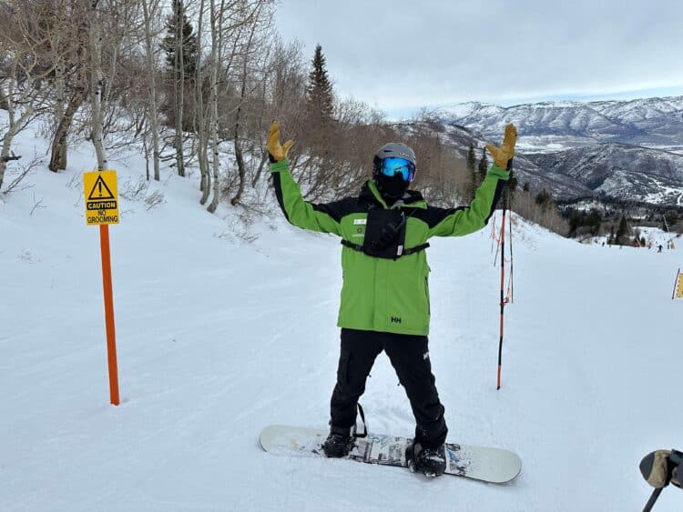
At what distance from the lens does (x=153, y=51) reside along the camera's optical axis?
1680cm

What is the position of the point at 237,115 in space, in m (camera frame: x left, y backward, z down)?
(4.76, -19.58, -6.45)

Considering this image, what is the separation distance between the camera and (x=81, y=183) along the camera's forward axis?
11.2m

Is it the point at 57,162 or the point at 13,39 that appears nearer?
the point at 13,39

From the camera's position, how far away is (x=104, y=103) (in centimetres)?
1105

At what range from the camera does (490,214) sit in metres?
2.89

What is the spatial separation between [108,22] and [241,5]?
23.3ft

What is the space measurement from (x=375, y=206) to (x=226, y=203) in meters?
17.4

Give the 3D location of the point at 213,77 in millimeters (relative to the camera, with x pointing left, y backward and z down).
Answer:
(4549, -15242, -6345)

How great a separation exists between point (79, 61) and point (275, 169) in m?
8.11

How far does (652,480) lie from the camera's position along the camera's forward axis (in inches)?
65.2

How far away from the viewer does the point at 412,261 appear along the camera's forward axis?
9.26 feet

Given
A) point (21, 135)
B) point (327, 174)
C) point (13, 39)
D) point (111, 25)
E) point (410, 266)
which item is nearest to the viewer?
point (410, 266)

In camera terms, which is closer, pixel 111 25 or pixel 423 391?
pixel 423 391

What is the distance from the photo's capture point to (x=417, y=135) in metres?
46.1

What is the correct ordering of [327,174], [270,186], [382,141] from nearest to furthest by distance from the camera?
[270,186]
[327,174]
[382,141]

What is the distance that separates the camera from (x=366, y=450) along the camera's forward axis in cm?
322

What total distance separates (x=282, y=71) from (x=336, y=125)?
828 centimetres

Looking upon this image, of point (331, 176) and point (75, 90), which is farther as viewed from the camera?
point (331, 176)

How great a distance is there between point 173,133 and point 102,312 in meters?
20.3

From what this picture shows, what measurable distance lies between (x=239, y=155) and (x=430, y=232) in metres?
17.8

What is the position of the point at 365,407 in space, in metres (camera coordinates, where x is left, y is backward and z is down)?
(-0.22, -3.99, 1.41)

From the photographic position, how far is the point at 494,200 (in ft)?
9.43
